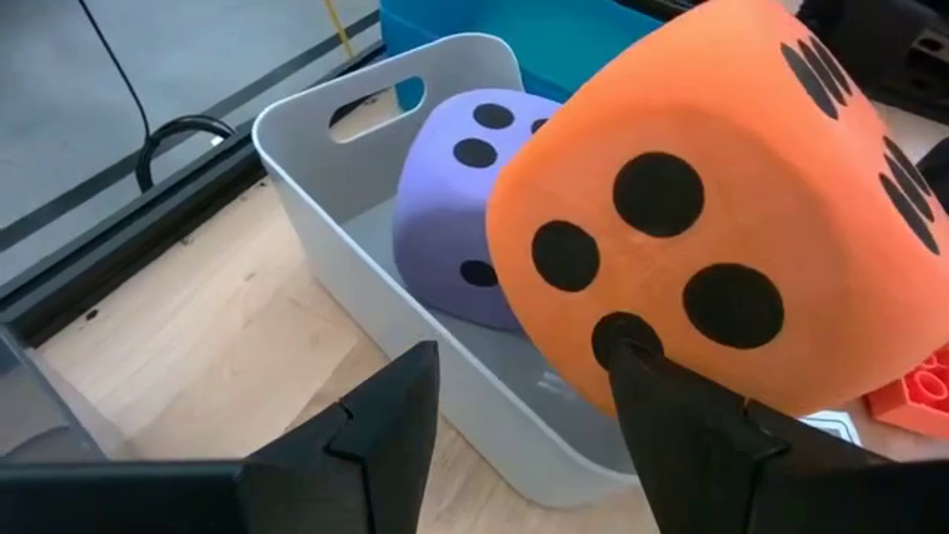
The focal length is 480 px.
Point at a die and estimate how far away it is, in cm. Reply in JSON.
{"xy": [719, 224], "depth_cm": 7.9}
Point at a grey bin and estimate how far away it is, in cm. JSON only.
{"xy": [544, 438], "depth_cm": 13.7}
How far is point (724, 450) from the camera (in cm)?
6.4
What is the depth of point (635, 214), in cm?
8.7
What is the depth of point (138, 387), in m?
0.199
